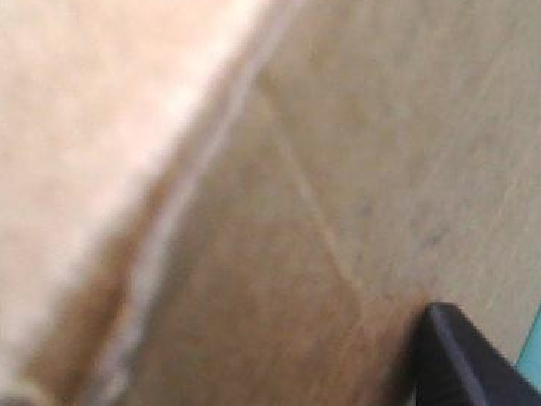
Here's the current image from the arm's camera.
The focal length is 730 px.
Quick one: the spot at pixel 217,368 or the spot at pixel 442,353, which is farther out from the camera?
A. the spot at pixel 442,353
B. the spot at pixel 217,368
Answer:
A. the spot at pixel 442,353
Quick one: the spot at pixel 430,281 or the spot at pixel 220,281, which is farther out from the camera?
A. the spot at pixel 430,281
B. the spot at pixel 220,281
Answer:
A. the spot at pixel 430,281
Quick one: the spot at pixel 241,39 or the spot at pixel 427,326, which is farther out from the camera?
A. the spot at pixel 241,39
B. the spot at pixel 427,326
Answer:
B. the spot at pixel 427,326
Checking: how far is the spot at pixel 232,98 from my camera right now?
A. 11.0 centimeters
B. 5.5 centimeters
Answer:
B. 5.5 centimeters
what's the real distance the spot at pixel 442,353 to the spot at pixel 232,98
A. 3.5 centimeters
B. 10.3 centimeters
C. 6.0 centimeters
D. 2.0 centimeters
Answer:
C. 6.0 centimeters
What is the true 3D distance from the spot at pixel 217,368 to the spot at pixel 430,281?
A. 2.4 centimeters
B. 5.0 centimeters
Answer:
B. 5.0 centimeters
